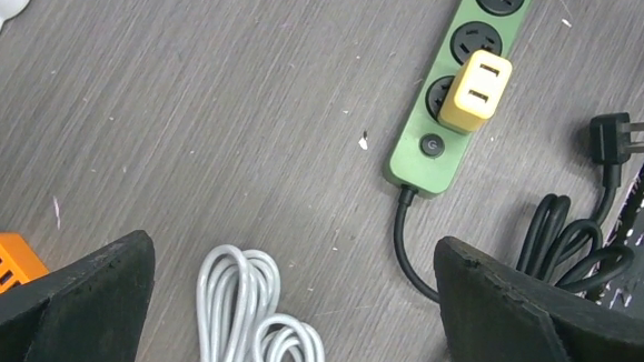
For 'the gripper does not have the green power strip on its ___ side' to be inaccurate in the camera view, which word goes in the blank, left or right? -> Right
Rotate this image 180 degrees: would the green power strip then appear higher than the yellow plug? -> Yes
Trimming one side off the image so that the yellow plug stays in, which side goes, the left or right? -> Left
